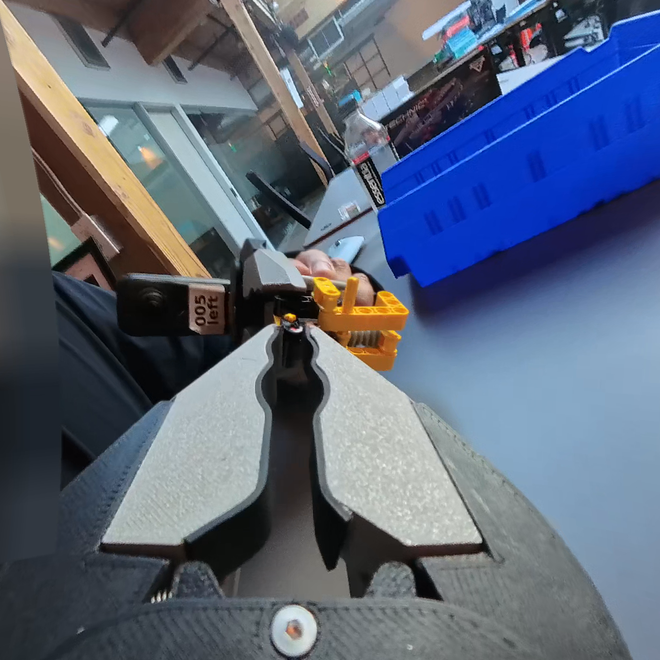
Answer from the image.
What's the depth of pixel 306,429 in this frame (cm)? 34.1 centimeters
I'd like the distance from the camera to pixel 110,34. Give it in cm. 407.5 centimeters
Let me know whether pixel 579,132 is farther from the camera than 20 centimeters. yes
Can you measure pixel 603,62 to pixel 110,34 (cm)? 517.9 centimeters
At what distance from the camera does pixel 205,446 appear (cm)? 7.8 centimeters
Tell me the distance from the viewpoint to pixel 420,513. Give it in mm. 69 millimeters
